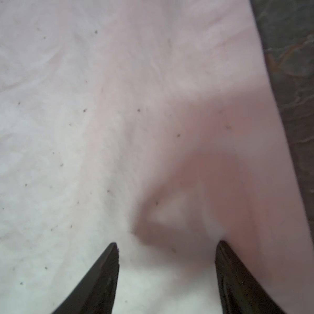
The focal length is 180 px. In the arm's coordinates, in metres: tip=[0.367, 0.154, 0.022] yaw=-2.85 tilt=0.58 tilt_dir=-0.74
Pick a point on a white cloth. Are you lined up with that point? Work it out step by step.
White cloth: at (53, 163)
Where the gripper would land: (169, 243)
Gap right in the picture ≈ -0.083 m
Gap up in the picture ≈ 0.045 m
Picture right, in the arm's axes = (cos(yaw), sin(yaw)) = (cos(-2.85), sin(-2.85)) = (-0.958, -0.287)
Picture up, in the arm's axes = (-sin(yaw), cos(yaw)) = (0.287, -0.958)
Move = gap right × picture right + gap up × picture up = -0.083 × (-0.958, -0.287) + 0.045 × (0.287, -0.958) = (0.092, -0.019) m
Target = tip + move = (0.367, 0.154) + (0.092, -0.019) = (0.459, 0.135) m
Distance to move = √(0.092² + (-0.019)²) = 0.094 m
Lined up (within 0.02 m)? 0.094 ≥ 0.02, so no
